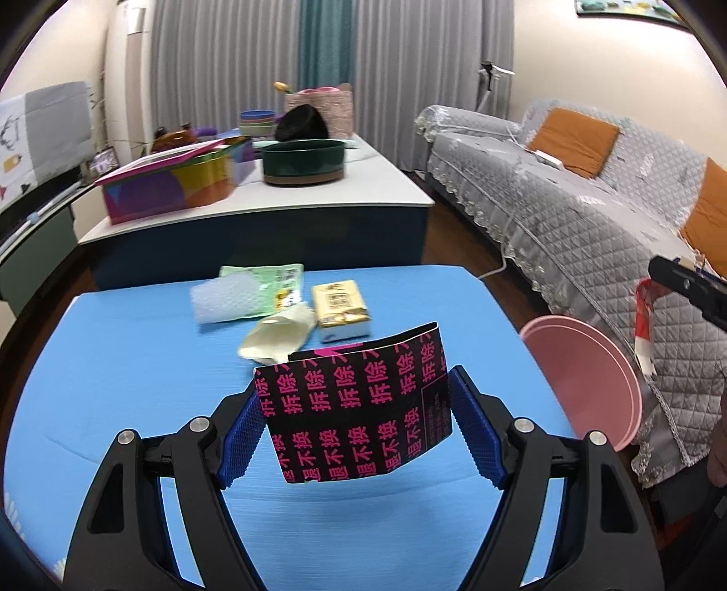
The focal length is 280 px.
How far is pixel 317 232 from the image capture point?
1.167 feet

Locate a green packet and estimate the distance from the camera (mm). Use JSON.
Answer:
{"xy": [268, 282], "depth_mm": 353}

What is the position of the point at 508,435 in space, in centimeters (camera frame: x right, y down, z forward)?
(4.2, 4.1, 6.7)

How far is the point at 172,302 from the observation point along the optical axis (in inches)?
12.73

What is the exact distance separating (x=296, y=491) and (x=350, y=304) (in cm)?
19.3

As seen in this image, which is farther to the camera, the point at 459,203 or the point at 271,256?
the point at 459,203

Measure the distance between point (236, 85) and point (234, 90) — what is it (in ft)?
0.15

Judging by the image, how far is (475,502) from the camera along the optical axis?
16.2 cm

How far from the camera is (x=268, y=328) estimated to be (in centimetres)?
25.1

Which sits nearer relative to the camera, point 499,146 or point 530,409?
point 530,409

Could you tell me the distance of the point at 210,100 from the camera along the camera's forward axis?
146.0 centimetres

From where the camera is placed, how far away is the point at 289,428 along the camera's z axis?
91 mm

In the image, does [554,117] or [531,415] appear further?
[554,117]

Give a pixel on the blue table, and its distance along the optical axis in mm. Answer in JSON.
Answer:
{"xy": [136, 364], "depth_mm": 239}

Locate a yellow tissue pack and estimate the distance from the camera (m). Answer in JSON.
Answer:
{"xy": [341, 309], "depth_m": 0.291}

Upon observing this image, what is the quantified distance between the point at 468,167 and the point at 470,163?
2.7 cm

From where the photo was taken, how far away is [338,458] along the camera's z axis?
3.58 inches

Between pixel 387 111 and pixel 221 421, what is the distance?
2.22m

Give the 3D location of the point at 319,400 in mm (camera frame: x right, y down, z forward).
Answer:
(-16, 36, 92)

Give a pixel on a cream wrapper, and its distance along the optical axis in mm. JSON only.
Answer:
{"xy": [277, 337], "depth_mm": 262}

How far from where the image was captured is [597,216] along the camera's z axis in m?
0.51
